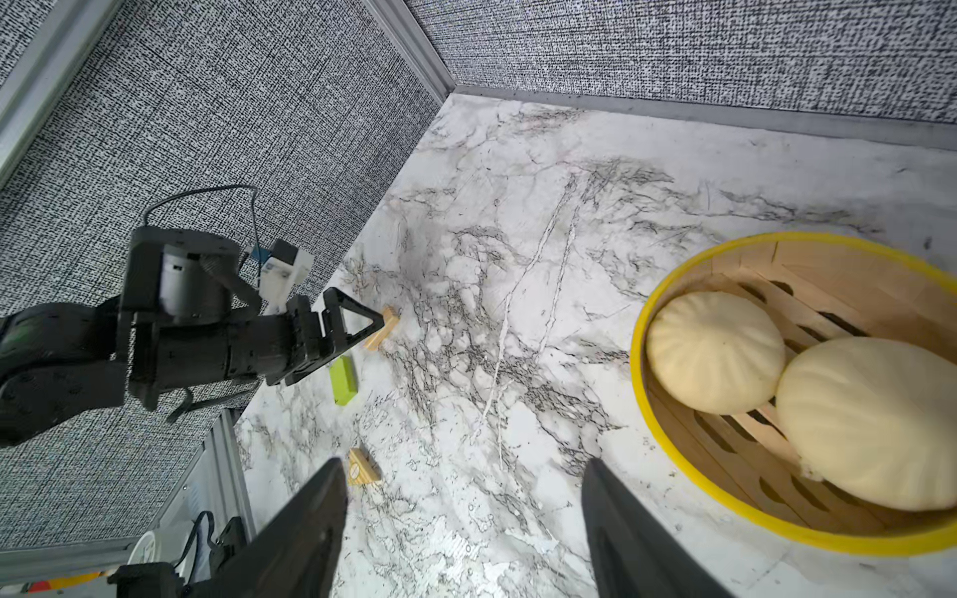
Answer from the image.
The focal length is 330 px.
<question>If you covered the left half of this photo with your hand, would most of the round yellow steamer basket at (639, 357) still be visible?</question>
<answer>Yes</answer>
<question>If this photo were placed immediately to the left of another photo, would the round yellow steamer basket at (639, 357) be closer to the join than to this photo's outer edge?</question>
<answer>Yes</answer>
